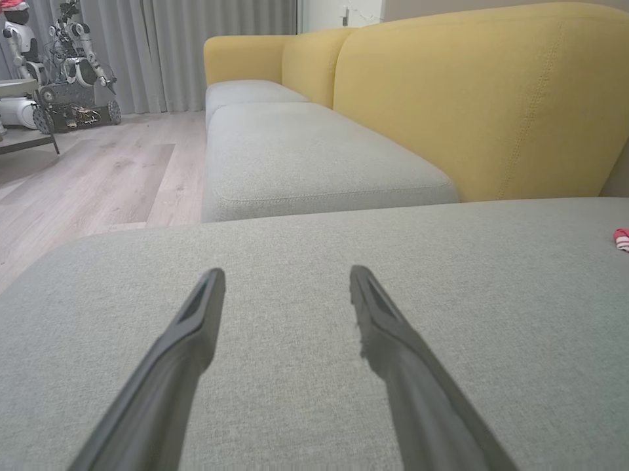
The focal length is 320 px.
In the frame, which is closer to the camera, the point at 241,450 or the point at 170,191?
the point at 241,450

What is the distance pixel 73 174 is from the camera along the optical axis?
1636mm

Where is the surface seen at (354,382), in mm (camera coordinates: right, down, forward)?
(29, 106, 229)

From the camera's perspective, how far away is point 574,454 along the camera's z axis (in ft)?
0.651

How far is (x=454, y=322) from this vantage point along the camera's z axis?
282mm

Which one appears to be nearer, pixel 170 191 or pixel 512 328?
pixel 512 328

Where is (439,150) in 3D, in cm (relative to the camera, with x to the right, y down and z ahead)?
(31.6, -21.8, 85.5)

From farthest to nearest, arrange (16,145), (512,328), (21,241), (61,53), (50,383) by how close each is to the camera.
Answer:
(61,53)
(16,145)
(21,241)
(512,328)
(50,383)

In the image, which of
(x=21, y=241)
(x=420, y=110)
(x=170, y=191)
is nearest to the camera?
(x=420, y=110)

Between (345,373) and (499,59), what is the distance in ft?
2.377

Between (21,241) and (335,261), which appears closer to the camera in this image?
(335,261)

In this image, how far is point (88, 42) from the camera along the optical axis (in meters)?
2.570

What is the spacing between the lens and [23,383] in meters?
0.215

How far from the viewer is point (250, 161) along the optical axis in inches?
28.74

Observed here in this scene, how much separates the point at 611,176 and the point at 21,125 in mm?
3838

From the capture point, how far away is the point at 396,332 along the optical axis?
7.8 centimetres

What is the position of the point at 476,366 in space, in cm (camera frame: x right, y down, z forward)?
(12.1, 9.9, 24.6)

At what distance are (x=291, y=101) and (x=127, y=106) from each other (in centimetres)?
246.4

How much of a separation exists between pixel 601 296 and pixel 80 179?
1.988 metres

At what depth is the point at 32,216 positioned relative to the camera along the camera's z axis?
3.958 feet

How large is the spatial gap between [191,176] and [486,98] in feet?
4.522

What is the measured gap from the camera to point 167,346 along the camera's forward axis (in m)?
0.071

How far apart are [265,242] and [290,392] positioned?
21.0 centimetres
